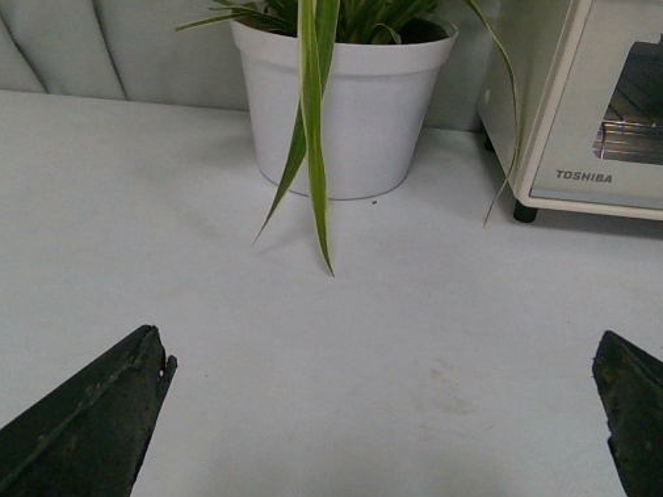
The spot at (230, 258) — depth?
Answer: 35.8 centimetres.
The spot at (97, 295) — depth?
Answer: 31.9 centimetres.
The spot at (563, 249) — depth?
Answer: 39.8 centimetres.
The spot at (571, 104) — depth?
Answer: 34.8 centimetres.
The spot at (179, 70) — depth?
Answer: 56.8 centimetres.
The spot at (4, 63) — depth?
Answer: 57.2 centimetres.
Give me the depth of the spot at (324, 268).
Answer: 35.7 centimetres.
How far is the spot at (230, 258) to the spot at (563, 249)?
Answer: 24.9 centimetres.
